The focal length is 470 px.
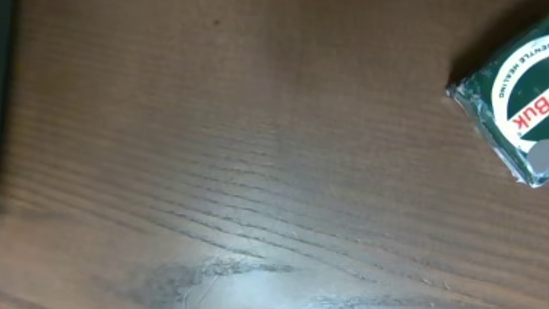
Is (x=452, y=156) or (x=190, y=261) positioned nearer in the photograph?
(x=452, y=156)

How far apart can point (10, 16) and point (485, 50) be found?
261 mm

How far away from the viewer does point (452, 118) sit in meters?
0.255

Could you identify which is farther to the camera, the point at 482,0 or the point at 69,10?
the point at 69,10

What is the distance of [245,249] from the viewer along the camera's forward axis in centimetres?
27.5

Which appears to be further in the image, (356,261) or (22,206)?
(22,206)

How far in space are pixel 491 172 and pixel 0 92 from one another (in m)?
0.281

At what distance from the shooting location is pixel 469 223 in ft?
0.848

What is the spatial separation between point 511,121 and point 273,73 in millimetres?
121

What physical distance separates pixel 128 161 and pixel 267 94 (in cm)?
9.1

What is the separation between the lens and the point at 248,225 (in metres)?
0.273

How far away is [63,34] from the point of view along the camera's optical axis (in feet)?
0.905

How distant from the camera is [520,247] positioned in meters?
0.256

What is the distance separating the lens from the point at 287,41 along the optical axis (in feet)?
0.857

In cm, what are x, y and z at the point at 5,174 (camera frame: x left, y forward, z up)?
(17.1, 28.9, -1.2)

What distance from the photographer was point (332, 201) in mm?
266

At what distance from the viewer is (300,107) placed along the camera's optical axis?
0.865 feet

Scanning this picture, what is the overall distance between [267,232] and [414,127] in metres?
0.099

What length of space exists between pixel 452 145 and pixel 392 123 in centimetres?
3.3

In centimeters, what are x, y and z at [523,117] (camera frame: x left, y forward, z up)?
(-11.5, 22.7, 1.7)

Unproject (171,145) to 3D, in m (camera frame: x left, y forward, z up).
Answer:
(0.061, 0.274, 0.005)
